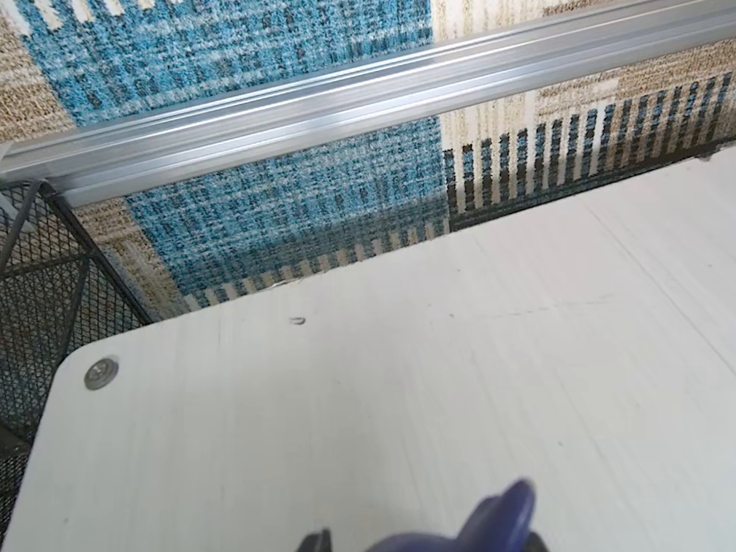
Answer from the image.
Question: Can you tell how far the spot at pixel (355, 328) is from the camera? Use a full sentence.
Answer: The distance from the camera to the spot at pixel (355, 328) comes out to 200 millimetres.

Question: Let me know the depth of the spot at pixel (347, 423). Tell me briefly.
Answer: The spot at pixel (347, 423) sits 174 millimetres from the camera.

Question: camera to the spot at pixel (542, 3) distance pls
Use a full sentence.
Answer: The depth at the spot at pixel (542, 3) is 288 millimetres.

Question: need distance the spot at pixel (257, 507) to the spot at pixel (577, 51)
Use a full sentence.
Answer: The segment joining the spot at pixel (257, 507) and the spot at pixel (577, 51) has a length of 277 millimetres.

Question: What's the z-distance of the spot at pixel (577, 51) from the camera? Use a full sentence.
Answer: The spot at pixel (577, 51) is at a depth of 277 millimetres.

Question: From where the camera is, is the spot at pixel (71, 548) the more distant one compared to the spot at pixel (692, 514)?
Answer: Yes

Question: Where along the depth axis is the spot at pixel (257, 507), counting from the camera? Use a full sentence.
Answer: Relative to the camera, the spot at pixel (257, 507) sits at a depth of 162 millimetres.

Question: What distance separates the spot at pixel (355, 328) from the spot at pixel (542, 3)? Use a full sentence.
Answer: Taking depth into account, the spot at pixel (355, 328) and the spot at pixel (542, 3) are 232 millimetres apart.

